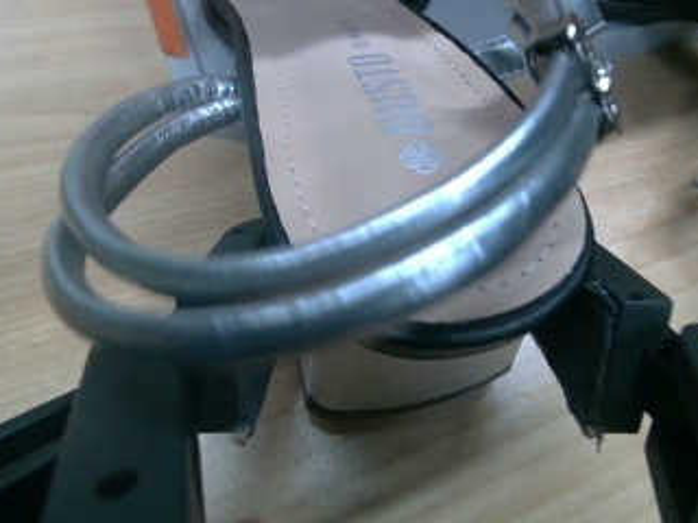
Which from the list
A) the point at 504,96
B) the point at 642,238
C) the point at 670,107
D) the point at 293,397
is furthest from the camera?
the point at 670,107

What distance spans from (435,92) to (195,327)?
0.206 feet

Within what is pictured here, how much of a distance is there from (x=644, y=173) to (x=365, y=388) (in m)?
0.132

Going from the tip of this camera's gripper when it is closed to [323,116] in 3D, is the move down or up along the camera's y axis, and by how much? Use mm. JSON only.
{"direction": "up", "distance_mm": 22}

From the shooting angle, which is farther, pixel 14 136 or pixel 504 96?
pixel 14 136

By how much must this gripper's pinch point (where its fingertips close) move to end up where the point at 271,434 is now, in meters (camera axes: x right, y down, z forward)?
(-0.028, 0.045, 0.004)

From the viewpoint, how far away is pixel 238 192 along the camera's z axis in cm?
14.5

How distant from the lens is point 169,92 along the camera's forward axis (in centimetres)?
10.5

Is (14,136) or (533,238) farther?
(14,136)

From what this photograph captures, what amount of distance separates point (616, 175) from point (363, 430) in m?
0.119

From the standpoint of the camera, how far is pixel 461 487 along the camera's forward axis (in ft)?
0.353

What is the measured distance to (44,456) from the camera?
0.067 m

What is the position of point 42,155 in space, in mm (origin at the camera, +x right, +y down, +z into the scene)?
(-93, -32, 148)

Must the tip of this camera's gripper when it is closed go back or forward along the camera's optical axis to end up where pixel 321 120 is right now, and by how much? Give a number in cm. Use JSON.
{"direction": "back", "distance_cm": 2.1}

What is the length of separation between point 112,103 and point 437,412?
14.2 centimetres

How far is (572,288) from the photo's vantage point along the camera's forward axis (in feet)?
0.246

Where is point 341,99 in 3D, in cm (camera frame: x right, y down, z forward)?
(-0.1, -3.1, 9.0)

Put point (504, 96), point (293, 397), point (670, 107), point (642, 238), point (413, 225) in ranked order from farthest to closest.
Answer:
point (670, 107) → point (642, 238) → point (293, 397) → point (504, 96) → point (413, 225)

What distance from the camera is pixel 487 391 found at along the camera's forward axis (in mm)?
118

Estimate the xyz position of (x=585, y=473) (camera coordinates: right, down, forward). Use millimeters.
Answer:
(57, 51, 110)

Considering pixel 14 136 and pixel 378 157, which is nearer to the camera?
pixel 378 157

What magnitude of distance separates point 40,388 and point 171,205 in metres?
0.057

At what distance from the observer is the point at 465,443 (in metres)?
0.112

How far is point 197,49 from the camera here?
157 millimetres

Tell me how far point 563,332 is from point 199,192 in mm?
108

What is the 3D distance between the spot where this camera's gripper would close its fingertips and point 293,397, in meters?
0.045

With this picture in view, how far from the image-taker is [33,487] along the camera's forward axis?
2.56 inches
